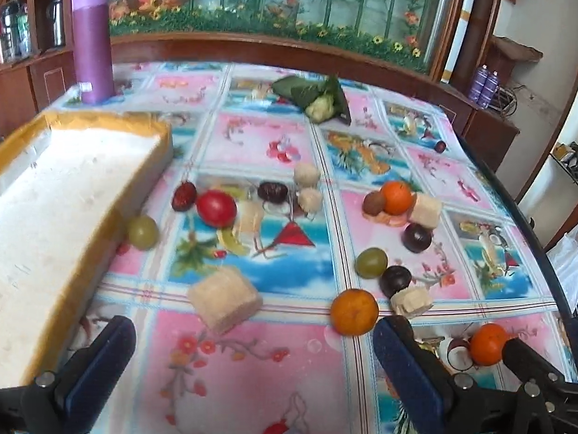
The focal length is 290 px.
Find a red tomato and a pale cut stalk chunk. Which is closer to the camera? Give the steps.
Red tomato: at (216, 208), depth ≈ 21.7 cm
Pale cut stalk chunk: at (224, 296), depth ≈ 15.6 cm
Depths: 15.6 < 21.7
Closer to the camera: pale cut stalk chunk
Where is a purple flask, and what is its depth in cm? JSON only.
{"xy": [93, 39], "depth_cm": 32.0}
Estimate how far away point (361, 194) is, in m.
0.286
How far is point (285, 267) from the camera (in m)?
0.213
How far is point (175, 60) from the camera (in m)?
1.088
